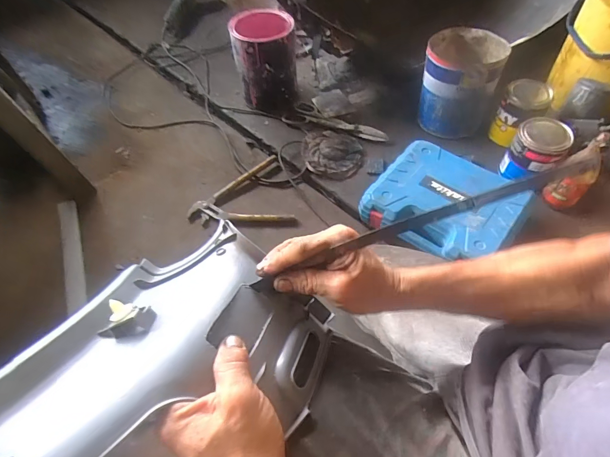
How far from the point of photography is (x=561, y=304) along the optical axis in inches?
13.14

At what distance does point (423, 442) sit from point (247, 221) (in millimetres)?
584

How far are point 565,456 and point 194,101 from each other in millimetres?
1106

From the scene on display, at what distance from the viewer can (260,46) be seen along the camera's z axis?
0.85 metres

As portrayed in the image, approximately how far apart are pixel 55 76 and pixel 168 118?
1.548 feet

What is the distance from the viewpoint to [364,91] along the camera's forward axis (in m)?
1.01

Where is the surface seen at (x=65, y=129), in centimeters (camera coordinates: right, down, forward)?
(-67.1, -27.8, 103.2)

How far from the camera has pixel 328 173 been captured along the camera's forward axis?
859 mm

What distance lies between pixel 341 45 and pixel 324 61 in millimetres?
176

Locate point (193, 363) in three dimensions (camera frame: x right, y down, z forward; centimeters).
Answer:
(-8.1, 9.9, 26.7)

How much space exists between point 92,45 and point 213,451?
1.44 meters

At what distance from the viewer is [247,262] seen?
35.7cm

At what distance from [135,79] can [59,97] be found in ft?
0.76

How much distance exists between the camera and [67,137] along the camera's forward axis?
1.01 m

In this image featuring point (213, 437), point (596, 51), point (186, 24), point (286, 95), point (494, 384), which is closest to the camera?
point (213, 437)

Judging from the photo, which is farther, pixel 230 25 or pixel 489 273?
pixel 230 25

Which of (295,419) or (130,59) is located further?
(130,59)

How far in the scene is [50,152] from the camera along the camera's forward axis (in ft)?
2.59

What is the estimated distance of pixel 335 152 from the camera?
2.877ft

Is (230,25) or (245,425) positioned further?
(230,25)

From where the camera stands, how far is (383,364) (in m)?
0.38

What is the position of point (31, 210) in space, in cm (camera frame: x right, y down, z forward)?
(-65.7, -4.4, 88.7)

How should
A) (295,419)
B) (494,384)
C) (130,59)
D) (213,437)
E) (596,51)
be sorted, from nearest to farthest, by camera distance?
(213,437)
(295,419)
(494,384)
(596,51)
(130,59)
